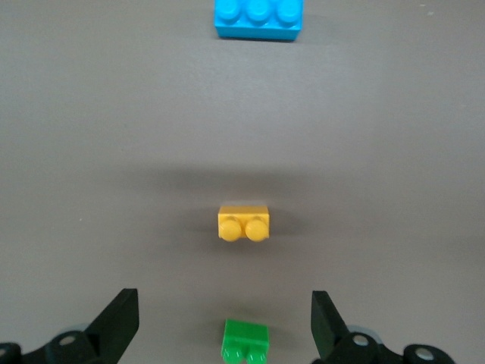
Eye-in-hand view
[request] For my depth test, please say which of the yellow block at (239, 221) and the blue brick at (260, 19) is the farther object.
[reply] the yellow block
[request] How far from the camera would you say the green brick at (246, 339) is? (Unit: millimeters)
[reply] around 396 millimeters
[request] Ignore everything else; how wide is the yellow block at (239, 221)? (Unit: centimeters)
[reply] around 6.0 centimeters
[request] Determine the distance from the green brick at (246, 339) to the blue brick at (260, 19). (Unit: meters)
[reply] around 0.392 meters
